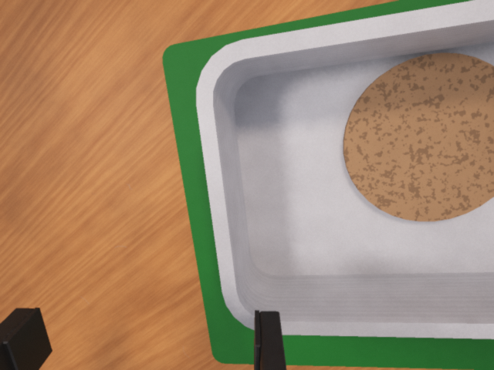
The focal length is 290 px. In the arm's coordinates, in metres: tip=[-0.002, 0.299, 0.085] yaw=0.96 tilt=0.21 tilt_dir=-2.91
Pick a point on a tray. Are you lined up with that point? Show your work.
Tray: pixel (309, 196)
Going straight down, the gripper lands at: (211, 243)
Gap right in the image: about 0.061 m
Gap up in the image: about 0.035 m
Image right, in the arm's axes = (cos(yaw), sin(yaw)) = (cos(0.96), sin(0.96)) = (0.574, 0.819)
Image up, in the arm's axes = (-sin(yaw), cos(yaw)) = (-0.819, 0.574)
Move = gap right * image right + gap up * image up = 0.061 * (0.574, 0.819) + 0.035 * (-0.819, 0.574) = (0.006, 0.070) m
Goal = tip + move = (-0.002, 0.299) + (0.006, 0.070) = (0.004, 0.369) m
Length of the move = sqrt(0.006^2 + 0.070^2) = 0.070 m
Lined up (within 0.02 m)? 0.070 >= 0.02, so no
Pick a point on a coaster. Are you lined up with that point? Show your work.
Coaster: pixel (424, 138)
Going straight down, the gripper lands at: (211, 243)
Gap right in the image: about 0.117 m
Gap up in the image: about 0.070 m
Image right, in the arm's axes = (cos(yaw), sin(yaw)) = (cos(0.96), sin(0.96)) = (0.574, 0.819)
Image up, in the arm's axes = (-sin(yaw), cos(yaw)) = (-0.819, 0.574)
Move = gap right * image right + gap up * image up = 0.117 * (0.574, 0.819) + 0.070 * (-0.819, 0.574) = (0.010, 0.136) m
Goal = tip + move = (-0.002, 0.299) + (0.010, 0.136) = (0.008, 0.435) m
Length of the move = sqrt(0.010^2 + 0.136^2) = 0.136 m
Lined up (within 0.02 m)? 0.136 >= 0.02, so no
